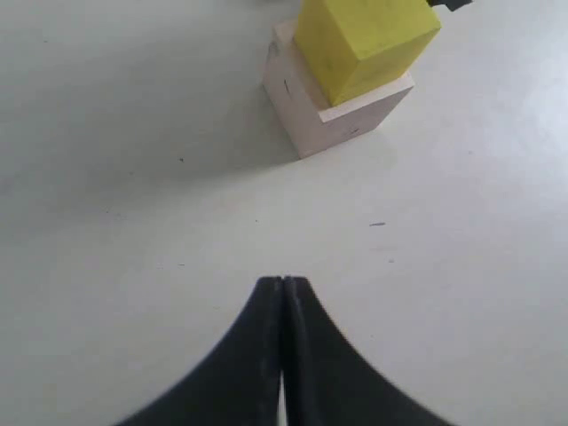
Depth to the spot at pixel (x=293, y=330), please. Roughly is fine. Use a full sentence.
The spot at pixel (x=293, y=330) lies at roughly 3 inches from the camera.

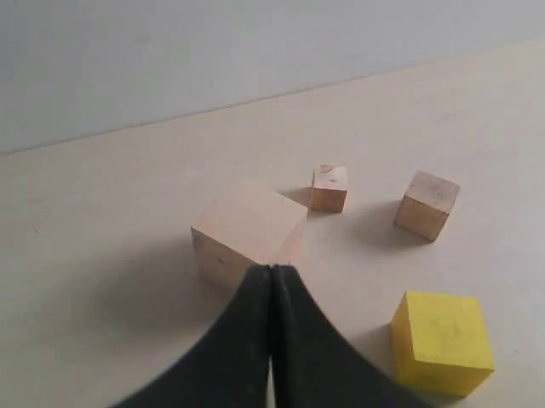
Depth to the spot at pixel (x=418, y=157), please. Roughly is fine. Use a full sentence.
The spot at pixel (x=418, y=157) lies at roughly 22 inches from the camera.

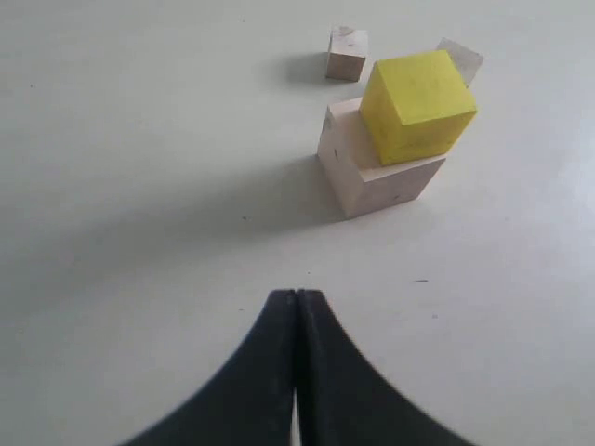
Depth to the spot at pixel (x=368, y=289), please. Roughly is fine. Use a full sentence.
The spot at pixel (x=368, y=289) lies at roughly 16 inches from the camera.

